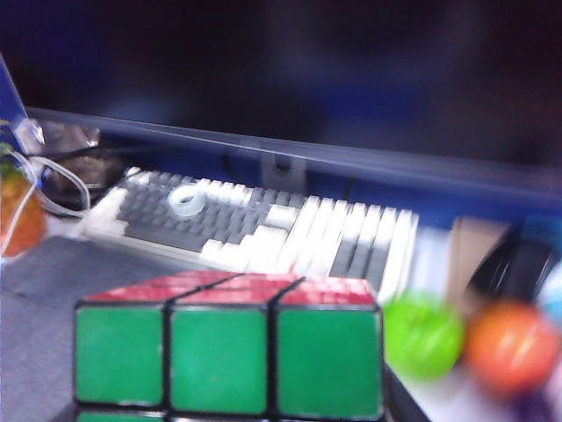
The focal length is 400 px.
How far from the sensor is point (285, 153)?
0.407 metres

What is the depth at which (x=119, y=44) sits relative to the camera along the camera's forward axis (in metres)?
0.400

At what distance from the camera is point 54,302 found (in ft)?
1.481

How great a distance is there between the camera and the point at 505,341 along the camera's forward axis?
0.339 m

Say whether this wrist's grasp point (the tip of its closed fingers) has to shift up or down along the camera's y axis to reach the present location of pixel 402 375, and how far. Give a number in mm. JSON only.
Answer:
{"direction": "down", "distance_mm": 113}

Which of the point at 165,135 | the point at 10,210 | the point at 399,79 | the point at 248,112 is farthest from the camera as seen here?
the point at 10,210

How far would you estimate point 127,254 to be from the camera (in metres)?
0.512

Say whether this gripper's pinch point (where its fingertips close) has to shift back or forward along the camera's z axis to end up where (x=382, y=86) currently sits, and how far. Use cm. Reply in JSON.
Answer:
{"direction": "forward", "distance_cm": 24.3}

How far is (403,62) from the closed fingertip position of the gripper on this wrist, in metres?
0.293

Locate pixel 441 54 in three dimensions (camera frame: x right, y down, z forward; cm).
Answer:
(12.0, -11.9, 31.0)

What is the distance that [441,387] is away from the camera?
37.6 centimetres

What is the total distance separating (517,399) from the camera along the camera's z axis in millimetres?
335

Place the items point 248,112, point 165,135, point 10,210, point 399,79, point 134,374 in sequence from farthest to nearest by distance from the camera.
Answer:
point 10,210 > point 165,135 > point 248,112 > point 399,79 > point 134,374

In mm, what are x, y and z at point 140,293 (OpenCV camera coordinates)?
(-30, 17, 84)

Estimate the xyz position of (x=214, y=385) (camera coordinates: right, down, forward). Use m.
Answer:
(-0.013, 0.031, 0.072)

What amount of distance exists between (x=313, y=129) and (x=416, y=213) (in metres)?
0.245

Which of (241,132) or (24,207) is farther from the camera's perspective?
(24,207)

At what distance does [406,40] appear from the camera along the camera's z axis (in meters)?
0.312

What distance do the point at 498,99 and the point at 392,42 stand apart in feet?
0.311

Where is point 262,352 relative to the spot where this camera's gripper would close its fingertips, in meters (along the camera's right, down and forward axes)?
(0.005, -0.012, -0.025)

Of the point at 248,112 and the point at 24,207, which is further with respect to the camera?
the point at 24,207

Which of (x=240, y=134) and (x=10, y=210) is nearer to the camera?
(x=240, y=134)

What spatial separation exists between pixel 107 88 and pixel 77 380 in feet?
1.404

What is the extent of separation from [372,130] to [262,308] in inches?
12.55

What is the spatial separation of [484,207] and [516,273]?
0.143 metres

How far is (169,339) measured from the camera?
2.88 inches
